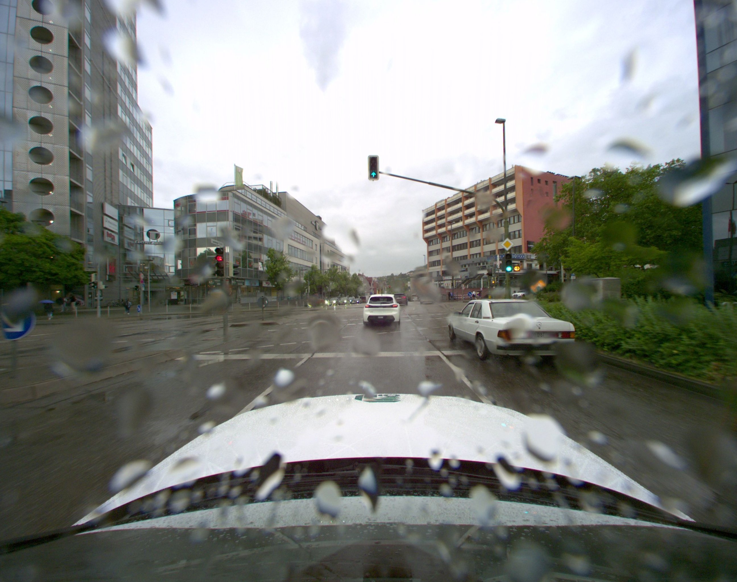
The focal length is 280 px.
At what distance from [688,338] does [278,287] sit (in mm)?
45826

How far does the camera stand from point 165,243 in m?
46.2

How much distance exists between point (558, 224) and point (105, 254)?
202 feet

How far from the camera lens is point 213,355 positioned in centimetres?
699

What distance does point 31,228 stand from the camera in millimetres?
27136

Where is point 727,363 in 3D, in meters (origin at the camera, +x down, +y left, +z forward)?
(1.09, -5.33, 4.15)

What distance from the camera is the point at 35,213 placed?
3320 cm

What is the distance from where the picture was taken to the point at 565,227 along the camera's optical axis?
33.4 m

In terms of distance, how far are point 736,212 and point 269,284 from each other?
51.1 m

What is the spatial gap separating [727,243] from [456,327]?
45.9 ft

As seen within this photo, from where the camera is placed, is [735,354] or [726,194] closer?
[735,354]

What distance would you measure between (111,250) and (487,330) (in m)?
55.0

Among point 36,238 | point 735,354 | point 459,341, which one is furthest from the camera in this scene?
point 36,238

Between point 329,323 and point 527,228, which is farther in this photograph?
point 527,228

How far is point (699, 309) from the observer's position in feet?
16.2

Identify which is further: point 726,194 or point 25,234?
point 25,234

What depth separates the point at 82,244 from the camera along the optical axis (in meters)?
34.9

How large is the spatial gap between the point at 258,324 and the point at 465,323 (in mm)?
10068

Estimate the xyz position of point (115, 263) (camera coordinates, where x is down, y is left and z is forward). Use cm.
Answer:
(-402, 4079, 4356)

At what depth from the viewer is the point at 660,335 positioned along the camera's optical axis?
206 inches

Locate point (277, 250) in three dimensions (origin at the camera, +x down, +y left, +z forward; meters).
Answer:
(-7.37, 18.35, 52.44)

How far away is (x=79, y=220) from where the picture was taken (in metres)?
34.8

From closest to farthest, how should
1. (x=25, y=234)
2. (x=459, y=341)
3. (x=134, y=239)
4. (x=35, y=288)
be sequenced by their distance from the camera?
(x=459, y=341) < (x=25, y=234) < (x=35, y=288) < (x=134, y=239)
